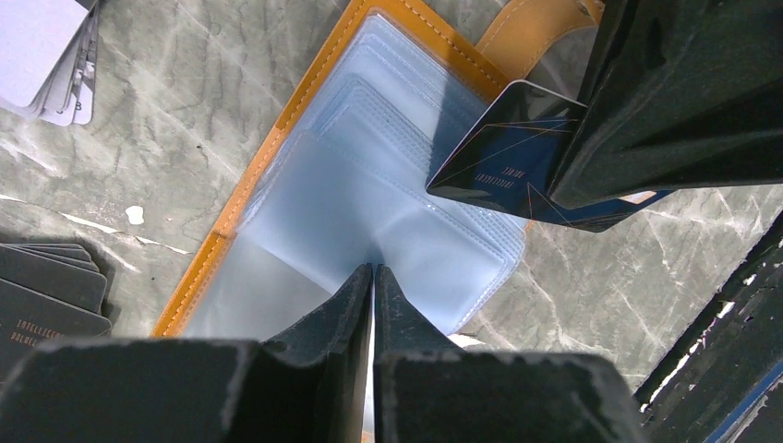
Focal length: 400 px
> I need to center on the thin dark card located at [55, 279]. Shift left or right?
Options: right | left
left
